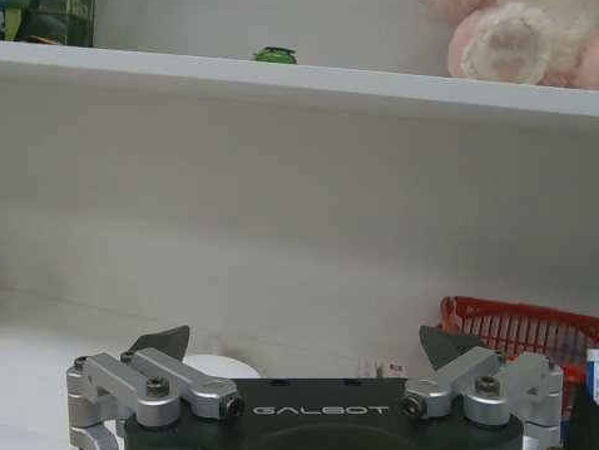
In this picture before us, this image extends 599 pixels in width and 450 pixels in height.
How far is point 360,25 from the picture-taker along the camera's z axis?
2.013 ft

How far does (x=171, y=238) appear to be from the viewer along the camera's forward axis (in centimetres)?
70.0

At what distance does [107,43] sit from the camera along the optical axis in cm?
67.6

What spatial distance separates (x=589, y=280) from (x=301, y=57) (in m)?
0.451

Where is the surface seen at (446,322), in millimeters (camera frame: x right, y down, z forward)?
(163, 108, 553)

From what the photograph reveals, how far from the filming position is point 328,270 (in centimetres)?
66.4

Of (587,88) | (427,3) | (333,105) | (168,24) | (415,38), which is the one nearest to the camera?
(587,88)

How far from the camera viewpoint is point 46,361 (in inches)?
22.34

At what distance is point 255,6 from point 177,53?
0.401 feet

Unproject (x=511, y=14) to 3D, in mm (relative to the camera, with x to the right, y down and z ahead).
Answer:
(160, -159, 375)

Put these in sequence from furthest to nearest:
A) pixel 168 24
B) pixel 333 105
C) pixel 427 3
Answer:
pixel 168 24, pixel 333 105, pixel 427 3

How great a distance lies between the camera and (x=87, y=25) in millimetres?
572

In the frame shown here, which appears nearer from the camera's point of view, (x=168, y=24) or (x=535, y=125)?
(x=535, y=125)

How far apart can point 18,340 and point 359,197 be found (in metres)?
0.472

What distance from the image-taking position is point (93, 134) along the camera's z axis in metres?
0.699

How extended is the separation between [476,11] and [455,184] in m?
0.236

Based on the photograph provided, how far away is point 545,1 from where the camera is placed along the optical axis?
44.4cm

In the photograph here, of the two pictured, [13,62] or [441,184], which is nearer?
[13,62]

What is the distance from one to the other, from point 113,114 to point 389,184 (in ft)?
1.304

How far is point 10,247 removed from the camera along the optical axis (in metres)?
0.754

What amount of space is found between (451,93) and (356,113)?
256mm

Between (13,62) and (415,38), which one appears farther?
(415,38)

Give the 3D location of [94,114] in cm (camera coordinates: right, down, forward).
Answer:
(-29.5, -15.9, 69.4)
